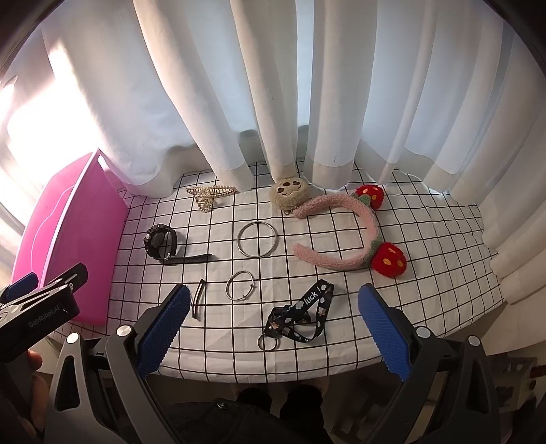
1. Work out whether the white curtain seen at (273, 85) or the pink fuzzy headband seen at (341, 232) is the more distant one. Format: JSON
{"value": "pink fuzzy headband"}
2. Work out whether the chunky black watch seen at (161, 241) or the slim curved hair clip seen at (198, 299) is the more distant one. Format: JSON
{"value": "chunky black watch"}
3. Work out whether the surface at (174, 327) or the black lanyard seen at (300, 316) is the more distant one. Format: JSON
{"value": "black lanyard seen at (300, 316)"}
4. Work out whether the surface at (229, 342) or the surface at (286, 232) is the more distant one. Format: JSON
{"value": "surface at (286, 232)"}
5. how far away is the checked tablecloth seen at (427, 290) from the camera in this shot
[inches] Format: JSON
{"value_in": 11.8}
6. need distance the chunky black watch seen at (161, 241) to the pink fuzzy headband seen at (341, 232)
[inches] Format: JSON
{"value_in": 13.6}
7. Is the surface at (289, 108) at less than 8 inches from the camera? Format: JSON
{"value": false}
